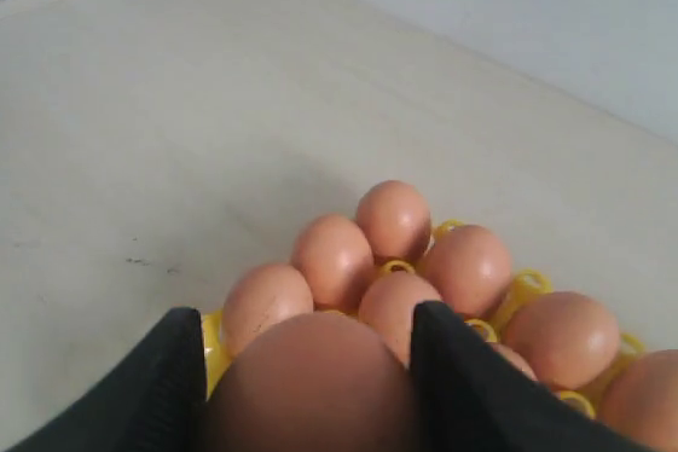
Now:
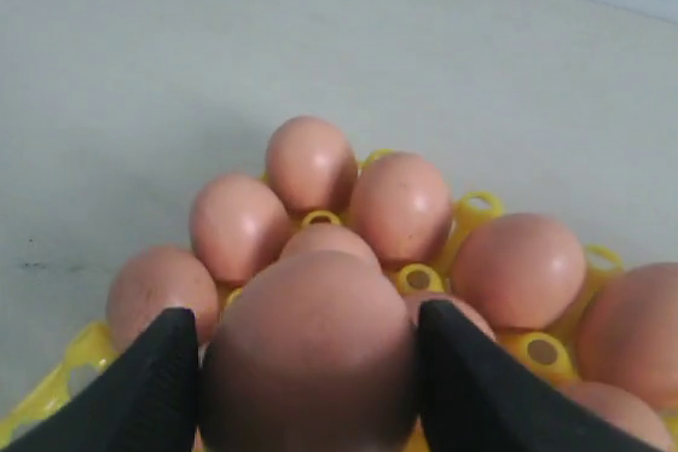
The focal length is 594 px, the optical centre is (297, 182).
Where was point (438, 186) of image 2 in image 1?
[503, 260]
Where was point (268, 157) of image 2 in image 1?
[361, 209]
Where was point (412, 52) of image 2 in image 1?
[476, 141]
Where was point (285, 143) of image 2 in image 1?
[377, 200]
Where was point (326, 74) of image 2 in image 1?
[400, 146]
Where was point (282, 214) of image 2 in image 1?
[370, 257]
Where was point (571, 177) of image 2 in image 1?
[602, 273]
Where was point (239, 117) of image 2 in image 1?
[321, 169]
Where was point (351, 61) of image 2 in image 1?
[422, 138]
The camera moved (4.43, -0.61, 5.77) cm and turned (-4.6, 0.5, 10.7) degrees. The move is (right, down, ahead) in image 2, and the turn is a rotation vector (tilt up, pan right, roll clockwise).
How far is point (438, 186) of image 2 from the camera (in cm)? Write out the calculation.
Same point in image 1: (503, 260)
Lens distortion: small
With the camera's turn undone = (503, 260) rotated by (4.6, -0.5, -10.7) degrees = (503, 173)
Disparity in x = 503 - 438 = 65 px
Pixels from centre = 503 - 297 = 206 px
Depth = (focal length * move right - pixels from centre * move ahead) / disparity = (594 * 4.43 - 206 * 5.77) / 65 = (2631.42 - 1188.62) / 65 = 1442.8 / 65 = 22.2 cm
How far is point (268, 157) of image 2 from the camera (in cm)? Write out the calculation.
Same point in image 1: (361, 209)
Lens distortion: small
With the camera's turn undone = (361, 209) rotated by (4.6, -0.5, -10.7) degrees = (355, 150)
Disparity in x = 355 - 268 = 87 px
Pixels from centre = 355 - 297 = 58 px
Depth = (focal length * move right - pixels from centre * move ahead) / disparity = (594 * 4.43 - 58 * 5.77) / 87 = (2631.42 - 334.66) / 87 = 2296.76 / 87 = 26.4 cm
